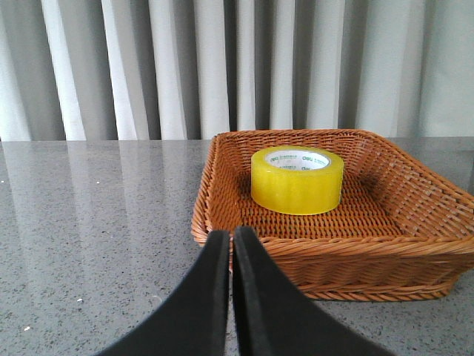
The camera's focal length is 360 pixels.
Would a gripper entering from the left border of the photo reach the basket at column 395, row 241 sooner than one entering from the right border? -> no
Would the centre of the photo get closer to the basket at column 395, row 241 if the basket at column 395, row 241 were nudged slightly rightward? -> no
